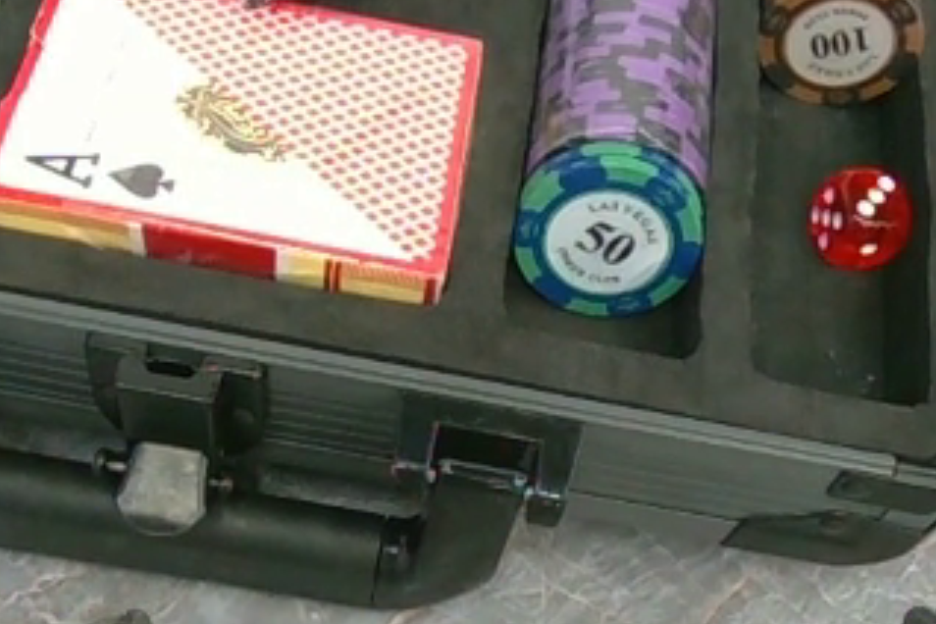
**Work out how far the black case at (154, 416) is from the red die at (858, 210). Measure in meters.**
0.163 meters

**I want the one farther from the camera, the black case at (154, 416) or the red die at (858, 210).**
the red die

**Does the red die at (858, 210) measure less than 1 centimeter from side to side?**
no

